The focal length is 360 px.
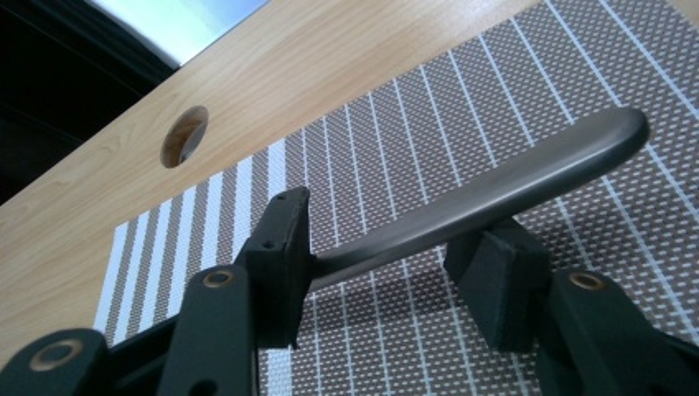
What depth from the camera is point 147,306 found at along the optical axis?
192 mm

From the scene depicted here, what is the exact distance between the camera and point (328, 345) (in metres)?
0.127

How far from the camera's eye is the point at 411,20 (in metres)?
0.171

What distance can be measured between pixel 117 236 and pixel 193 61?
0.488 feet

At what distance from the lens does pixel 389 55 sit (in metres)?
0.169

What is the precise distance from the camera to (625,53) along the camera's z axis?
11.3 cm

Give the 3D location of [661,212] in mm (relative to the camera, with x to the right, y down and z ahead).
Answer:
(82, 4, 93)

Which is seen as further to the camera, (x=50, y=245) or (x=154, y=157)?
(x=50, y=245)

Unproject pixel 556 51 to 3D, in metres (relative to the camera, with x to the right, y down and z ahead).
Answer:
(0.073, -0.051, 0.126)

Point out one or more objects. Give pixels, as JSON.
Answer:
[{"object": "handle", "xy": [497, 185]}]

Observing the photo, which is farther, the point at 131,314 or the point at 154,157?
the point at 154,157

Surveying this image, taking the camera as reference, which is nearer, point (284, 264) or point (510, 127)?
point (284, 264)

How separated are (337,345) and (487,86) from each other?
11.0 centimetres

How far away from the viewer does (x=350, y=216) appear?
0.144 metres

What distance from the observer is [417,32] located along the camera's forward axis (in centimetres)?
16.5

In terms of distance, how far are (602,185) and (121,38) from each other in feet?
6.675

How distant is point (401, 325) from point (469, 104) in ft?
0.277

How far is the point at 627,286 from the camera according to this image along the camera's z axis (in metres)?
0.091
